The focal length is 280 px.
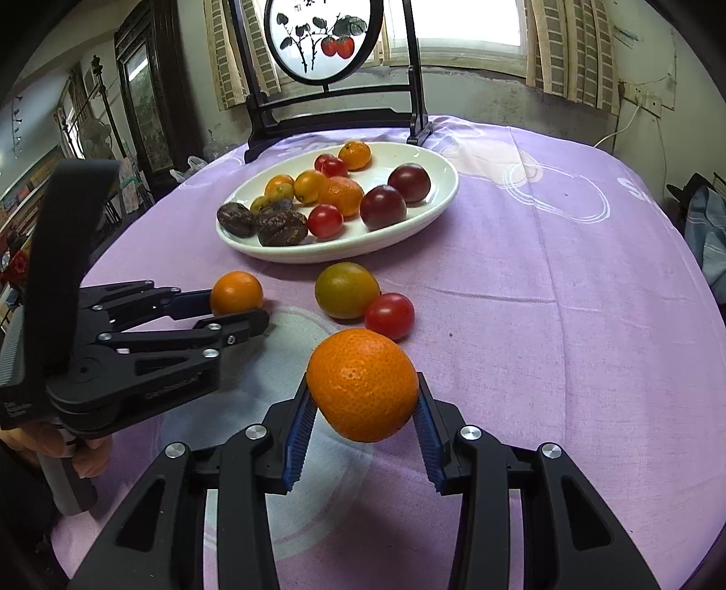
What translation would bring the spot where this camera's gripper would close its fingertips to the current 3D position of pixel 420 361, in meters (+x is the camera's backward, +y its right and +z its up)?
(-0.031, 0.032, 0.006)

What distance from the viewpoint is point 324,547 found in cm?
9.8

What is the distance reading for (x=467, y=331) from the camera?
170 mm

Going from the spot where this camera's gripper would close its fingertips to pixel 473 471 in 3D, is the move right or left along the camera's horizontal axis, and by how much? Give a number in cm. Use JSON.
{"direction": "right", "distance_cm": 2.8}

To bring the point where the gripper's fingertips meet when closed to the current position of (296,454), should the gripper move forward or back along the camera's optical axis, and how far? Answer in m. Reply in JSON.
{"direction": "back", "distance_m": 0.054}

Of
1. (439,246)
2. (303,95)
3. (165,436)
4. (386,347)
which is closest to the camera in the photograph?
(386,347)

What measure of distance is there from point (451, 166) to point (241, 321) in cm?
24.4

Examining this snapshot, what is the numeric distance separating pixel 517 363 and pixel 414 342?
6.6 centimetres

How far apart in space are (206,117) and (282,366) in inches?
67.65

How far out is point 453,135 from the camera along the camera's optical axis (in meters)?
0.404

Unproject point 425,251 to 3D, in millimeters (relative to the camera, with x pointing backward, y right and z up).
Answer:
(-223, 50, 47)

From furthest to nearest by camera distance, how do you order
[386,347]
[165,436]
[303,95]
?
[303,95] → [165,436] → [386,347]

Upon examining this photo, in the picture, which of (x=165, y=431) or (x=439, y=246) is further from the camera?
(x=439, y=246)

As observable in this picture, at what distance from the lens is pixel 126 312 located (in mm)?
127

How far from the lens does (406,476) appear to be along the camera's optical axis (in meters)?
0.118

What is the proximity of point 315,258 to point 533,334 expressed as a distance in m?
0.159

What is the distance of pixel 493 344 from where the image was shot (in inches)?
6.31

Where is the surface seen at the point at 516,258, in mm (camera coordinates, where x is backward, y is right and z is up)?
(-205, 125, 42)

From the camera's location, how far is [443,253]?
0.719ft

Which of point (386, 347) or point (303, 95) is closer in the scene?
point (386, 347)

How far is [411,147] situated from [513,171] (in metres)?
0.139

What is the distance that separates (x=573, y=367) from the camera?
0.137m

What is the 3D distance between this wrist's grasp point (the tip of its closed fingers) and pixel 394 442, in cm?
3.5

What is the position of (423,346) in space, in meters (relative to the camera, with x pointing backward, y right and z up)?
(-0.167, 0.036, -0.023)

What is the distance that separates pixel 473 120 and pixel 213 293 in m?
1.079

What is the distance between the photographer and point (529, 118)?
0.708m

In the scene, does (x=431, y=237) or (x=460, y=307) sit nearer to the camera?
(x=460, y=307)
